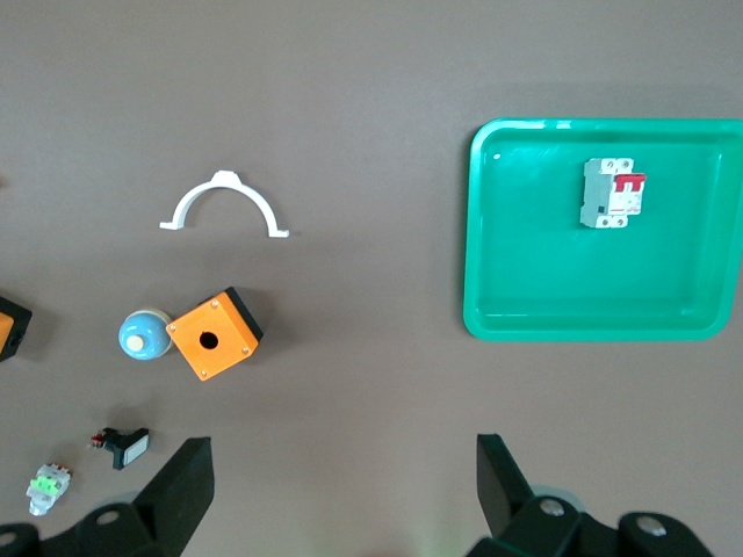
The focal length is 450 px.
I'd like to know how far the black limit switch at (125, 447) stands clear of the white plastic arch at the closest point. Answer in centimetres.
~28 cm.
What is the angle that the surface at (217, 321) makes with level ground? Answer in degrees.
~2 deg.
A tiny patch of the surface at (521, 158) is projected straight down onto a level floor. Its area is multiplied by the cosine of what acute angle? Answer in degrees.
~0 deg.
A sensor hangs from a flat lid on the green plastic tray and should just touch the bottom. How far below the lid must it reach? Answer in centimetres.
~3 cm.
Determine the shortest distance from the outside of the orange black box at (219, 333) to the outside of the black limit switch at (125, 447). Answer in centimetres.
~15 cm.
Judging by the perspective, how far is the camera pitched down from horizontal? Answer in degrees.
~77 deg.
